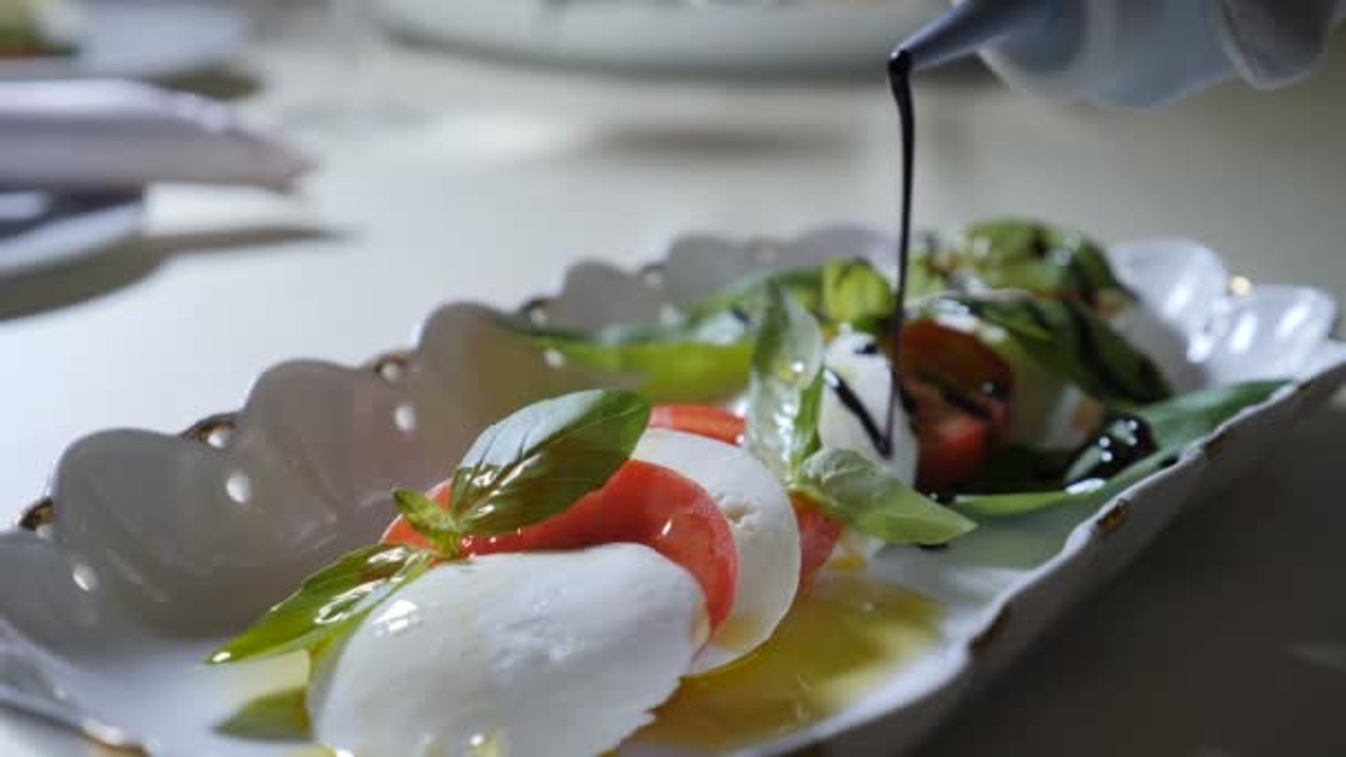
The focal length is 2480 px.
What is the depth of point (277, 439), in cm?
49.6
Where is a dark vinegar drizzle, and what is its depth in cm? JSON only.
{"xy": [906, 222], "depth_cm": 50.8}
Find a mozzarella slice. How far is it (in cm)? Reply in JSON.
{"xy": [749, 534], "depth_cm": 44.2}
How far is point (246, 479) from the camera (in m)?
0.487
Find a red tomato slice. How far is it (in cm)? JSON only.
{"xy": [627, 519], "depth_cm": 43.9}
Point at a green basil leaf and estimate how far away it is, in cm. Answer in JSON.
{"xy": [1167, 446], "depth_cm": 51.0}
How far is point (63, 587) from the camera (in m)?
0.443
